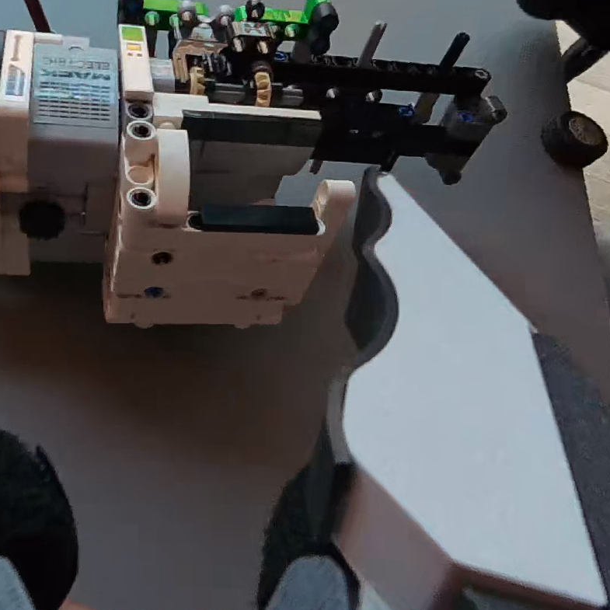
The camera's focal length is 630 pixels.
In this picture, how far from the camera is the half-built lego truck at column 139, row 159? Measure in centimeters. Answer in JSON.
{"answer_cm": 15.4}
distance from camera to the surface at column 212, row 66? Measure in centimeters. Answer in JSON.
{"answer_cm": 18.1}
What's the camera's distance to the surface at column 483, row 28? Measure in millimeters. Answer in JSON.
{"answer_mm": 391}
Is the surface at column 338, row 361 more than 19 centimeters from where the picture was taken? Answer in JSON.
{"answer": true}
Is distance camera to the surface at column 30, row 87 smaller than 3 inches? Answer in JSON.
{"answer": false}
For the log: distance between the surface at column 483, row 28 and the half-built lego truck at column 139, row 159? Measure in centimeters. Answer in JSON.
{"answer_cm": 30.7}
